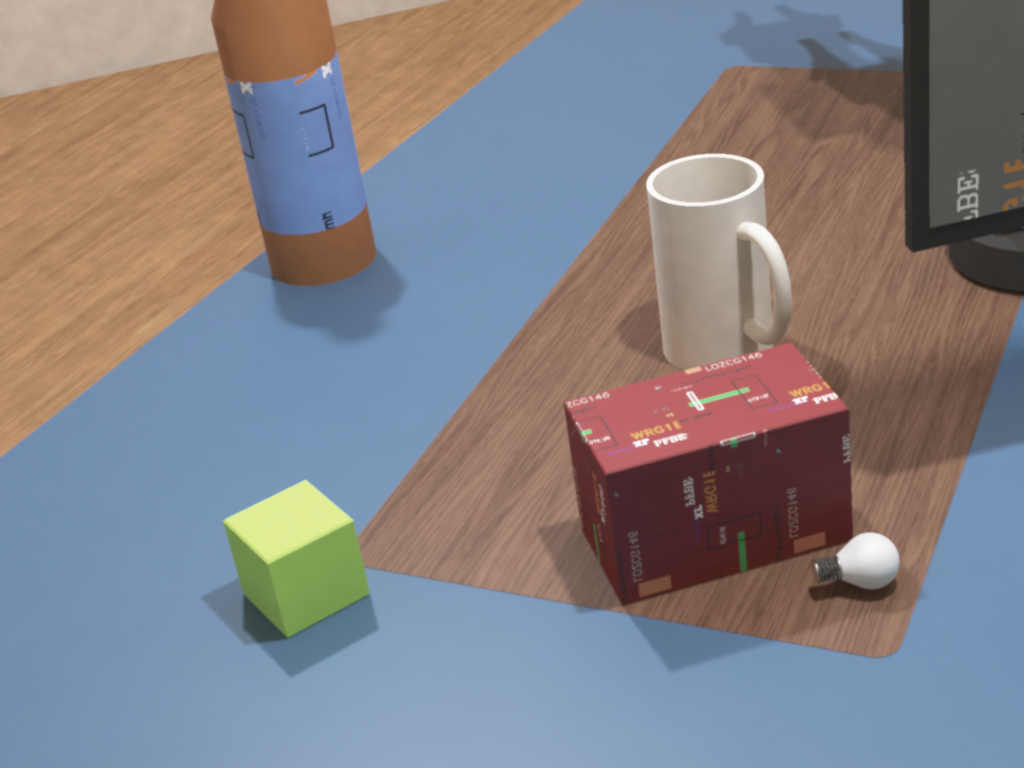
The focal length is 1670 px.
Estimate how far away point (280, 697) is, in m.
0.80
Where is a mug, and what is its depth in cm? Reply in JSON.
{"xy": [715, 261], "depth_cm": 94.5}
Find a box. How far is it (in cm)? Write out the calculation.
Pixel: (711, 471)
Edge pixels: (578, 507), (849, 436)
Apparent size = √((849 − 578)² + (507 − 436)²) = 280 px
Actual size ≈ 14.2 cm
Distance from the camera = focal length × actual size / apparent size = 1670 × 14.2 / 280 = 84.7 cm
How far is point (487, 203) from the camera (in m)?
1.23
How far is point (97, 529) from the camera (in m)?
0.94
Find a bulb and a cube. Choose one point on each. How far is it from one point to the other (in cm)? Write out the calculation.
Bulb: at (860, 563), depth ≈ 79.0 cm
Cube: at (297, 557), depth ≈ 81.6 cm
Difference in the image plane ≈ 27.0 cm
Depth difference = 81.6 − 79.0 = 2.6 cm
Distance = √(difference in the image plane² + depth difference²) = √(27.0² + 2.6²) = 27.1 cm
